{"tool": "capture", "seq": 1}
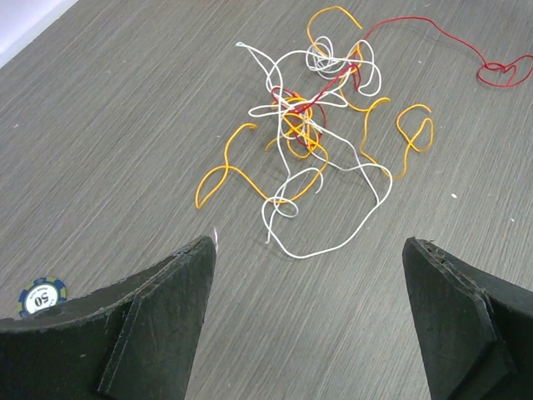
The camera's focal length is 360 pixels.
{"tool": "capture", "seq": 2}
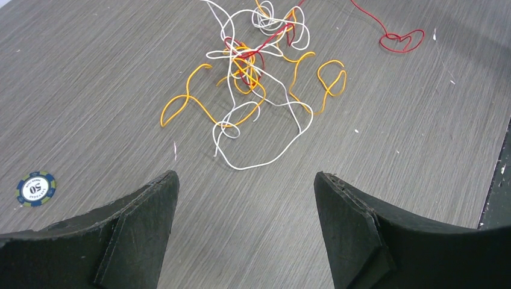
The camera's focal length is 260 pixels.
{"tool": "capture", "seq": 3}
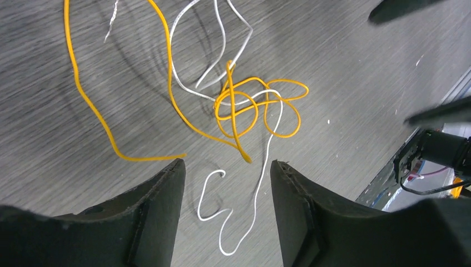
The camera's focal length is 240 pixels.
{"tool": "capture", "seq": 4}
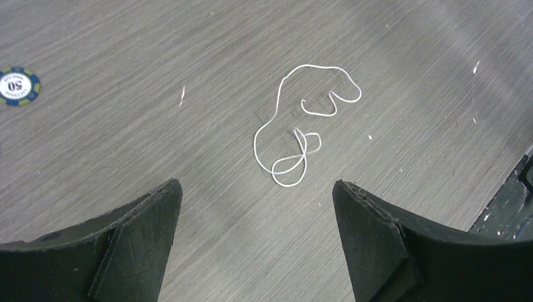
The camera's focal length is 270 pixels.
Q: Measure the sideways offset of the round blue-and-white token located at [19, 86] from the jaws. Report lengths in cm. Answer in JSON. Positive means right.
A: {"right_cm": -24.2}
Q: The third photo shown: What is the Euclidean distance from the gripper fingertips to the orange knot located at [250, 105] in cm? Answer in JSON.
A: {"value_cm": 7.4}
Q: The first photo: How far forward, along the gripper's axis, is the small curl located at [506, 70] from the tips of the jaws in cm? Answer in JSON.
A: {"value_cm": 31.4}
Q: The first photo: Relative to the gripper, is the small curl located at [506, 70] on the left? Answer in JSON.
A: {"value": false}
